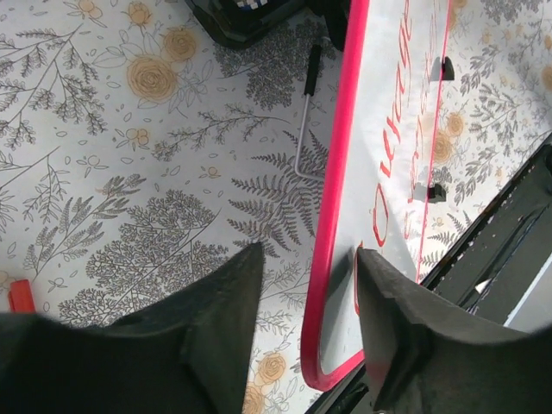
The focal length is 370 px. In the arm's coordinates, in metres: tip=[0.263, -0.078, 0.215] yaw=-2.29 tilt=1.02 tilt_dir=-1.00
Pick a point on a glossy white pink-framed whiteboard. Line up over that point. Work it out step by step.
Glossy white pink-framed whiteboard: pixel (380, 151)
Where the gripper would land: (307, 257)
Gap right in the image ≈ 0.042 m
Gap up in the image ≈ 0.050 m
Image right, in the arm's axes = (cos(yaw), sin(yaw)) = (cos(-2.29), sin(-2.29)) = (-0.659, -0.752)
Image up, in the arm's axes = (-sin(yaw), cos(yaw)) = (0.752, -0.659)
Move = gap right × image right + gap up × image up = 0.042 × (-0.659, -0.752) + 0.050 × (0.752, -0.659) = (0.010, -0.065) m
Target = tip + move = (0.263, -0.078) + (0.010, -0.065) = (0.273, -0.143) m
Distance to move = √(0.010² + (-0.065)²) = 0.066 m
Lined up already (within 0.02 m)? 0.066 ≥ 0.02, so no
